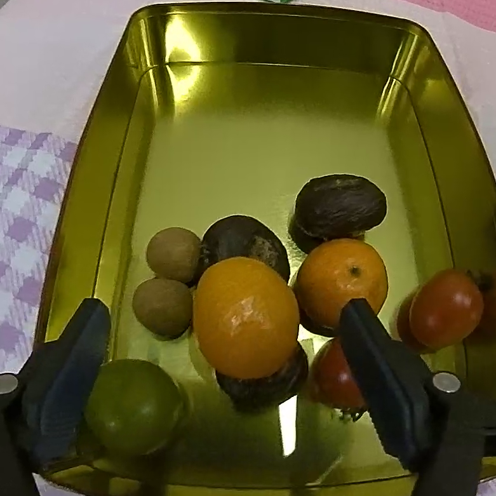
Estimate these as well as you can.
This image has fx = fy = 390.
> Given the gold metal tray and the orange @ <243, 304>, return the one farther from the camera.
gold metal tray
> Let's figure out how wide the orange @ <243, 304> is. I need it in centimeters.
3.3
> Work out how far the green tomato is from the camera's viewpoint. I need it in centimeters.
11.6
